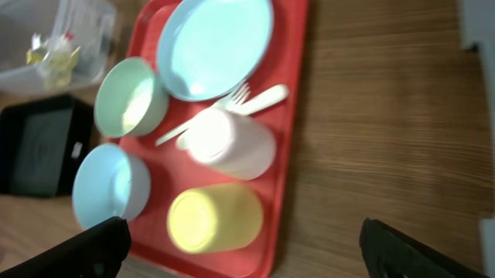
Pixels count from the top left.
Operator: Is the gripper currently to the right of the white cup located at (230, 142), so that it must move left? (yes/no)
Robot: Yes
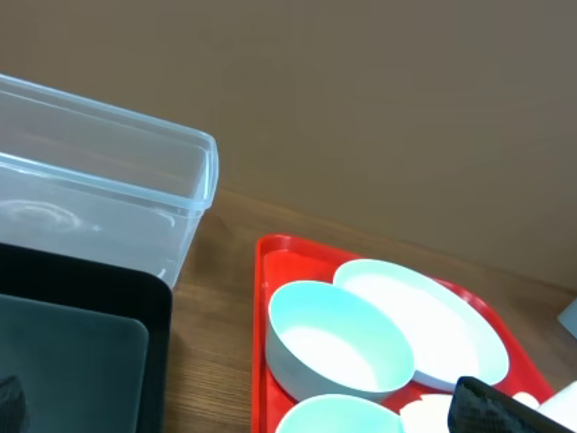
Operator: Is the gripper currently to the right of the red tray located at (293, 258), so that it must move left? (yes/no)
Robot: No
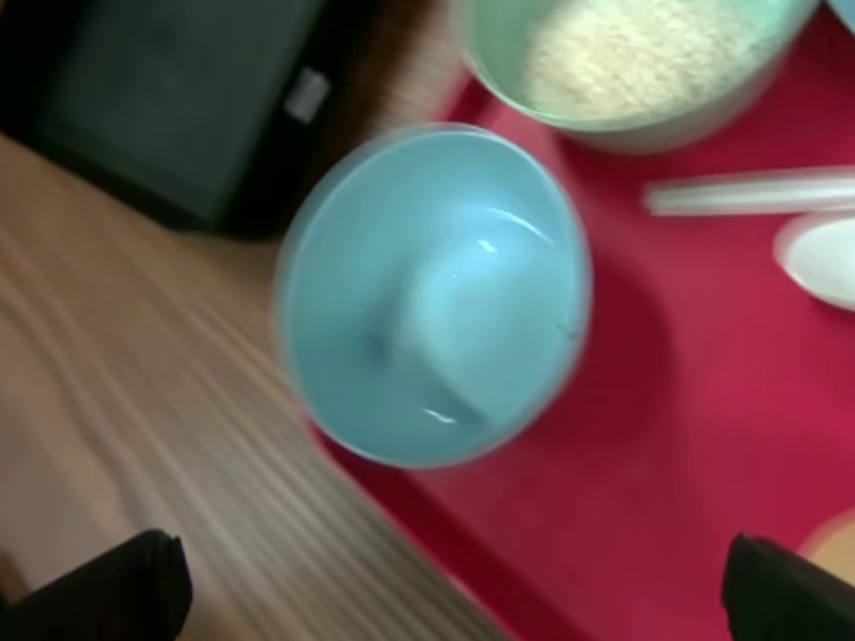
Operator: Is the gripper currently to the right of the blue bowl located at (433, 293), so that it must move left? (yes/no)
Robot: Yes
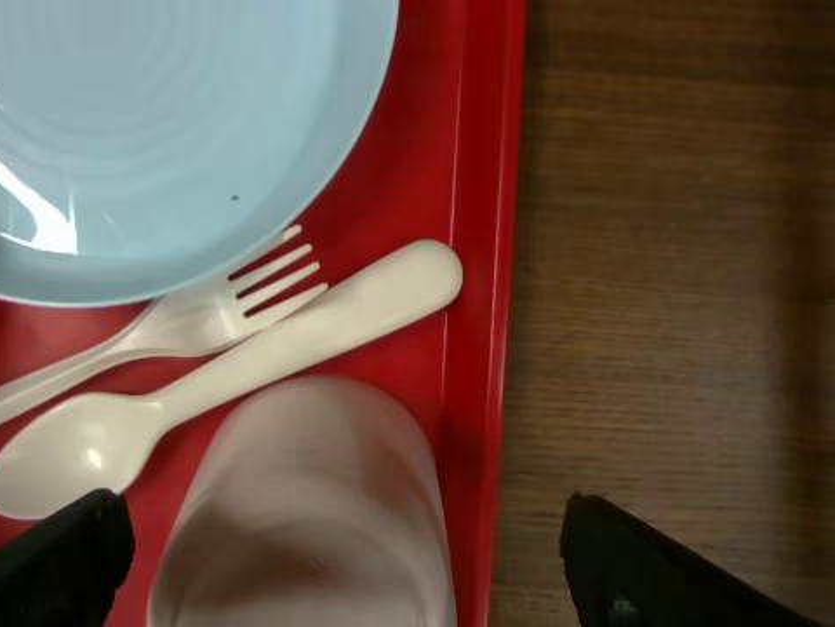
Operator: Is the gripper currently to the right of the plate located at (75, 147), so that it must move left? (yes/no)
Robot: Yes
